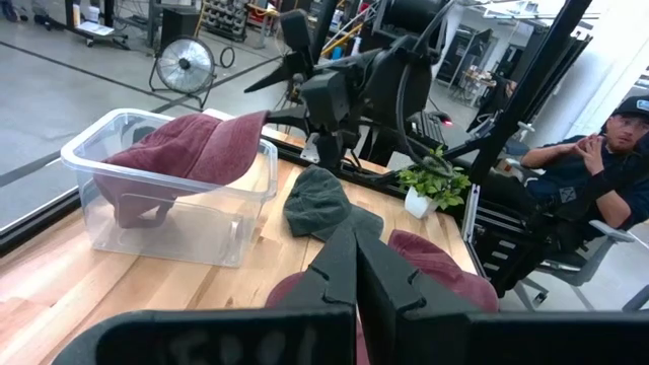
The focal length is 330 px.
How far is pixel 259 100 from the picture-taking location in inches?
125.03

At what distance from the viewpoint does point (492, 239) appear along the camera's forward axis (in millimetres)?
929

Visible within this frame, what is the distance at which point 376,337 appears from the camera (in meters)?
0.076

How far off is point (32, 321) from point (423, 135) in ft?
3.401

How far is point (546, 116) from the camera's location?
375.1 cm

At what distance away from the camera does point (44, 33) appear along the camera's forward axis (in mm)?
2956

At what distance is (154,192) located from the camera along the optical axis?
398 millimetres

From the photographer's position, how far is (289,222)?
614mm

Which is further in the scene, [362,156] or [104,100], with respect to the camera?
[104,100]

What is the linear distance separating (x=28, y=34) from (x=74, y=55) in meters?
0.472

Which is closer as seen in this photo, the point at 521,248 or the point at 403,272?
the point at 403,272

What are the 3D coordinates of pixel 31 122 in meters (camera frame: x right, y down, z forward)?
(-1.742, -0.375, 1.914)

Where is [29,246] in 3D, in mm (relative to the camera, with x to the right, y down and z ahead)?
(-385, 79, 420)

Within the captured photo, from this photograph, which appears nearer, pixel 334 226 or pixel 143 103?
pixel 334 226

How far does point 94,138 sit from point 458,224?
774 mm

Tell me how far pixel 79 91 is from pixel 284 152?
7.563 ft

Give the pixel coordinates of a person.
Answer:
(598, 152)

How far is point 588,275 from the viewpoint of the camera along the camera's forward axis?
1.811m
